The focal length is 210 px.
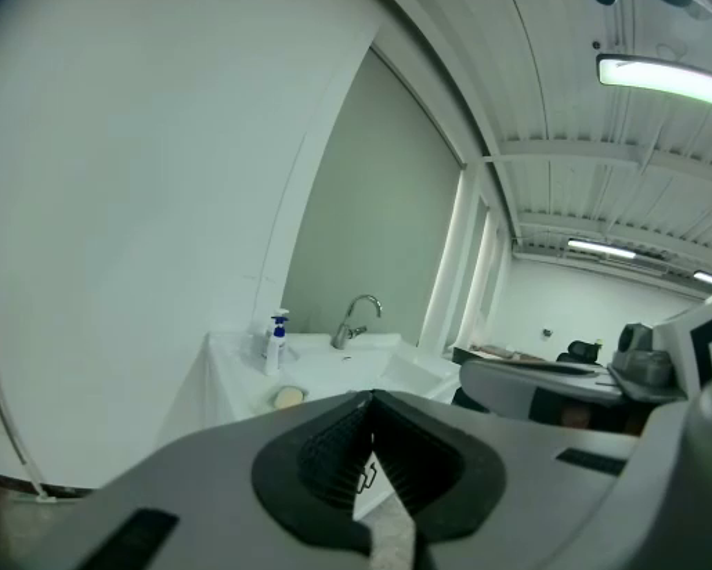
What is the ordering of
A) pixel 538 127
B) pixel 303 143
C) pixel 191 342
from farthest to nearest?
pixel 538 127 → pixel 303 143 → pixel 191 342

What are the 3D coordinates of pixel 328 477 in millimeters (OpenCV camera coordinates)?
(-12, 73, 62)

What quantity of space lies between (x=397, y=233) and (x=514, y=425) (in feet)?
4.644

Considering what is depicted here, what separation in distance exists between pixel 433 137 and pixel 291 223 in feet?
5.076

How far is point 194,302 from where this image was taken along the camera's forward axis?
0.547 metres

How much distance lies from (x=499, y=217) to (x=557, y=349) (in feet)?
9.826

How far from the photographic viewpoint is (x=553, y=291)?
126.27 inches

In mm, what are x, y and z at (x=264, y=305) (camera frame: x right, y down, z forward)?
(-316, 68, 697)

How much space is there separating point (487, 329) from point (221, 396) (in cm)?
385.7

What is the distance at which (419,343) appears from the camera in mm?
1927

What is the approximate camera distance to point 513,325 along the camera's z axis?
3586 mm

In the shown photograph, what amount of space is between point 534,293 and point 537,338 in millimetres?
920

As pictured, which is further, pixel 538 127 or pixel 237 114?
pixel 538 127

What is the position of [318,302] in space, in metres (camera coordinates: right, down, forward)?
(-0.193, 0.089, 1.071)

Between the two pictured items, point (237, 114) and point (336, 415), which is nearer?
point (336, 415)

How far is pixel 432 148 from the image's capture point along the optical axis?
149.4 centimetres

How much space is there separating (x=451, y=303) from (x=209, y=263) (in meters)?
1.866

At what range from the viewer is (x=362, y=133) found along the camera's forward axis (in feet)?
3.393

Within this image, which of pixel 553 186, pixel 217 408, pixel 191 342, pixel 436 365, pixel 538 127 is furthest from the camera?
pixel 553 186

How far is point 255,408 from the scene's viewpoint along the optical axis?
1.293 feet

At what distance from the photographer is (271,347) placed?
1.767ft

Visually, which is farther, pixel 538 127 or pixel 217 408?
pixel 538 127

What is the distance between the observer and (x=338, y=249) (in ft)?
3.596
